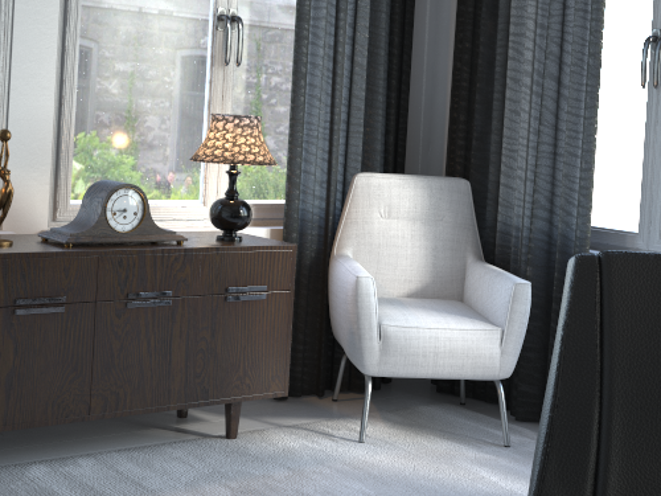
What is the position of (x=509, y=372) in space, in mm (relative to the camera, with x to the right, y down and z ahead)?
(569, 392, 3819)

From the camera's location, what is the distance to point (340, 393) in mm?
4402

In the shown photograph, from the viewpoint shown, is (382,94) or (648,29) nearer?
(648,29)

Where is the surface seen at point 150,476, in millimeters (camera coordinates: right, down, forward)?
(-500, 628, 3293)

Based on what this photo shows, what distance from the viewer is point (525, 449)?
3820 mm

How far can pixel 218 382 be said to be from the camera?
3592 mm

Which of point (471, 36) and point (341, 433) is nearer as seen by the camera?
point (341, 433)

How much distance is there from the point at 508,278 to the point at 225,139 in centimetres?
103

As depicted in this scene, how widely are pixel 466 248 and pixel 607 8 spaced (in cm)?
98

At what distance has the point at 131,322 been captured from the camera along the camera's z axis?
337cm

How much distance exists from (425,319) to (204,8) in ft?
4.25

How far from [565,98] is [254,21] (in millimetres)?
1120

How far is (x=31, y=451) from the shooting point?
3445 mm

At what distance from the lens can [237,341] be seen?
362cm

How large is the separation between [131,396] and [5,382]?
39cm

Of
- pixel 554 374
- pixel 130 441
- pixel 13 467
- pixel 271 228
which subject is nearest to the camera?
pixel 554 374

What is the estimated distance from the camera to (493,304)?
3890 millimetres

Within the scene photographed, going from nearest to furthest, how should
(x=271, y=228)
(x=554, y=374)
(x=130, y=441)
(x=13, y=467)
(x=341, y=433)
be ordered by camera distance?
1. (x=554, y=374)
2. (x=13, y=467)
3. (x=130, y=441)
4. (x=341, y=433)
5. (x=271, y=228)

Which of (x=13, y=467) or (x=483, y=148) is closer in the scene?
(x=13, y=467)

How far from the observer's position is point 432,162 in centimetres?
469

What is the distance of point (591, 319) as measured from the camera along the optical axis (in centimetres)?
206

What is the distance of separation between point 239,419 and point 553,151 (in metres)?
1.40

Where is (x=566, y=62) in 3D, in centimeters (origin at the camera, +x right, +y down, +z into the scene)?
(81, -64, 403)
